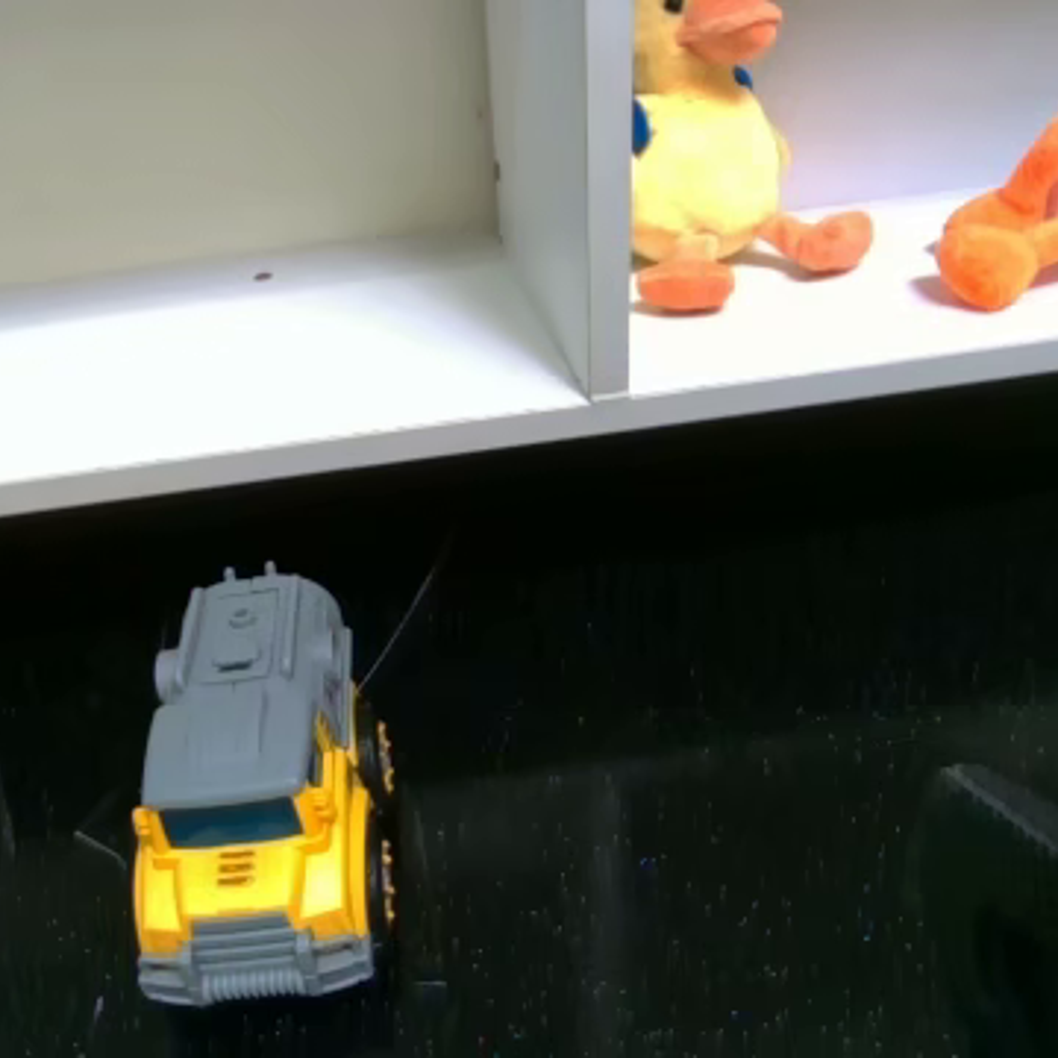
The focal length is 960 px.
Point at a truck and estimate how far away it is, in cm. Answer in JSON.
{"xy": [268, 777], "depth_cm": 21.9}
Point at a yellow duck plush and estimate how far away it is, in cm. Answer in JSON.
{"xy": [706, 142], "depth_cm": 34.6}
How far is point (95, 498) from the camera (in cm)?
30.4
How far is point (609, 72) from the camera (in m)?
0.256
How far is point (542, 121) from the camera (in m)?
0.322
